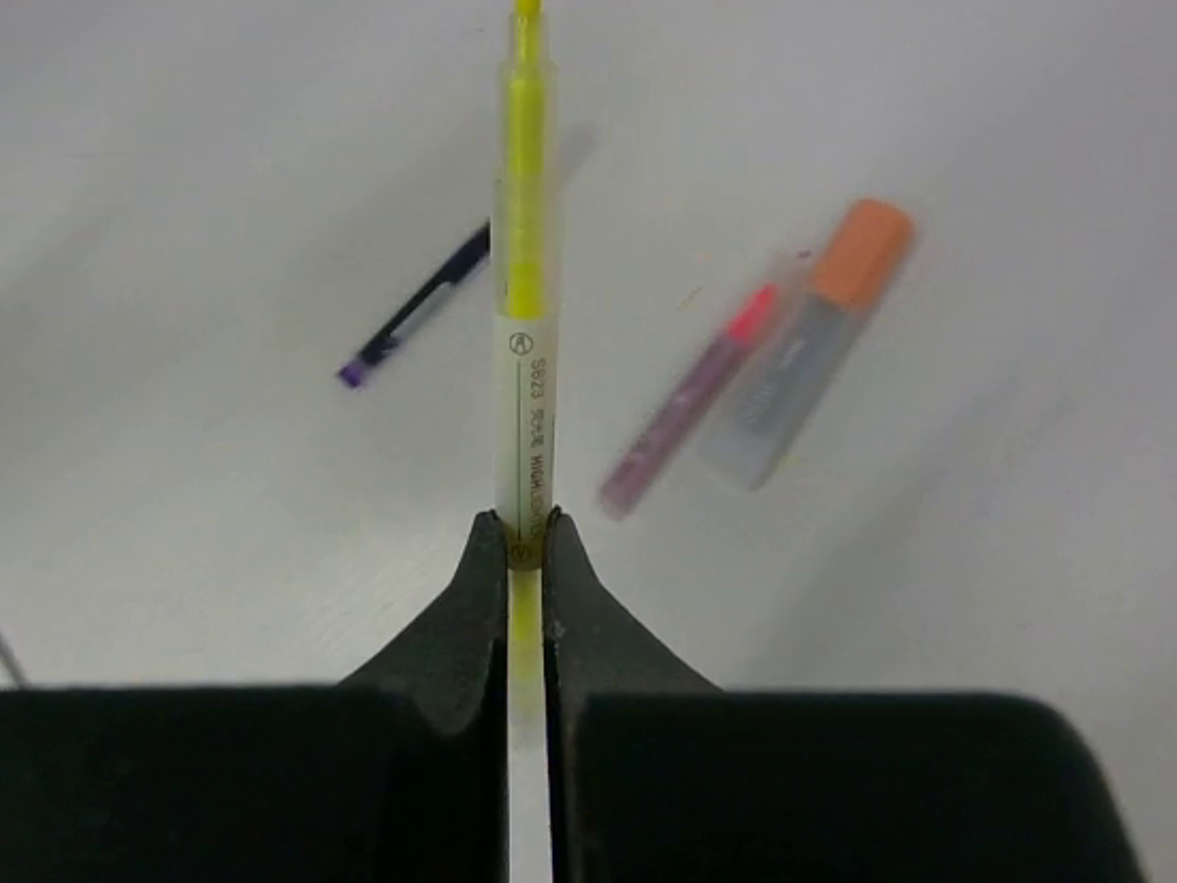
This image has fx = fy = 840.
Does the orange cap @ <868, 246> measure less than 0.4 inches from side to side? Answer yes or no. No
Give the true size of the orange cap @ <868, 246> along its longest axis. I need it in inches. ~1.7 inches
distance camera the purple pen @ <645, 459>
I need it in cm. ~30.3 centimeters
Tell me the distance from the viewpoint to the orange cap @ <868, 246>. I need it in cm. ~29.9 centimeters
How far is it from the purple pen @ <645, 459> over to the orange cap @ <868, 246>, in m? ~0.111 meters
